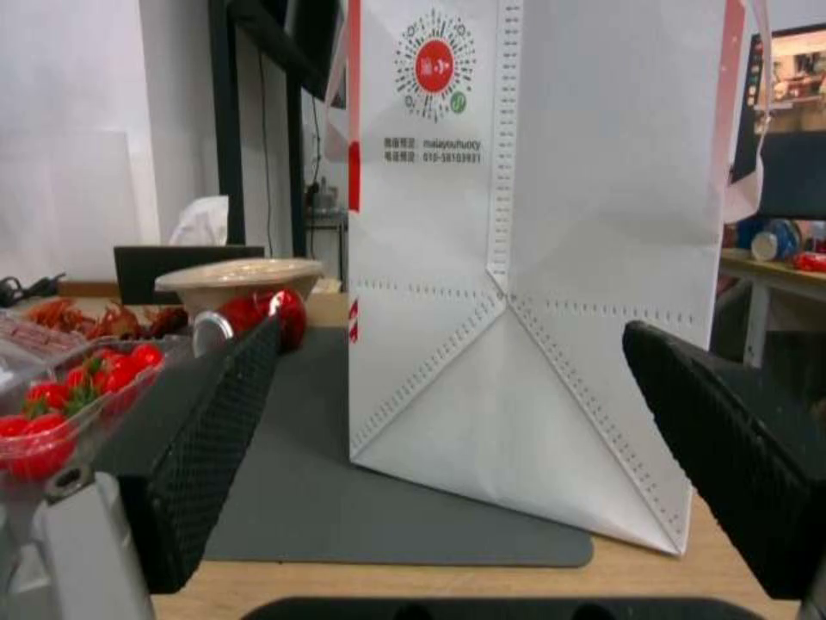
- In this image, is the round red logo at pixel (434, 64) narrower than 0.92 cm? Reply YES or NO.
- NO
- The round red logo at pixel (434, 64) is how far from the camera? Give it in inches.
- about 9.1 in
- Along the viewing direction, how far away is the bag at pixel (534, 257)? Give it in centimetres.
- about 22.4 cm
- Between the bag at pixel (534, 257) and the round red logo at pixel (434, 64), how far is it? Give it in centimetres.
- about 9.7 cm
